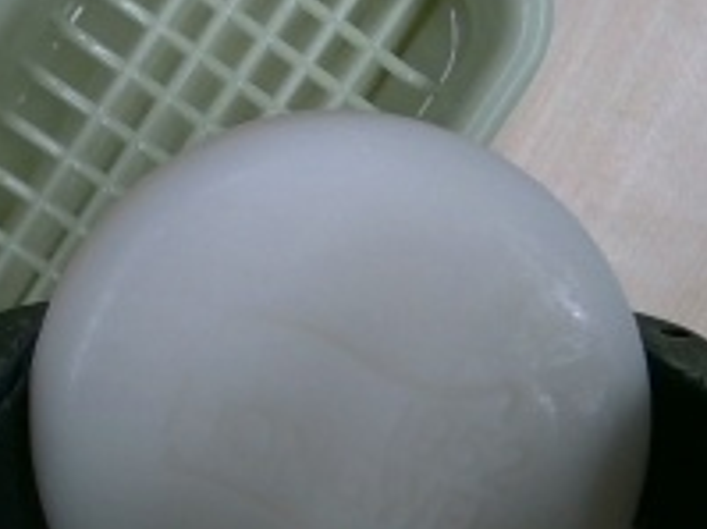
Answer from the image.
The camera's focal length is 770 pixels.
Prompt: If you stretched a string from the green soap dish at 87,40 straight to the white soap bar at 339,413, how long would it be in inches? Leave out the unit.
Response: 4.2

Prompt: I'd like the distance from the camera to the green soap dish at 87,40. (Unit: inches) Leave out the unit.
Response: 5.8

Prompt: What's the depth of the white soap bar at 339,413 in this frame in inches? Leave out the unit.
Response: 2.9

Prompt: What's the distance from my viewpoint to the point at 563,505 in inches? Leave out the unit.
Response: 3.1

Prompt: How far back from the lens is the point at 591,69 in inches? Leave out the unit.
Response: 6.8

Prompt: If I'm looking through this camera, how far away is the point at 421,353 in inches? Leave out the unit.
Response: 2.9

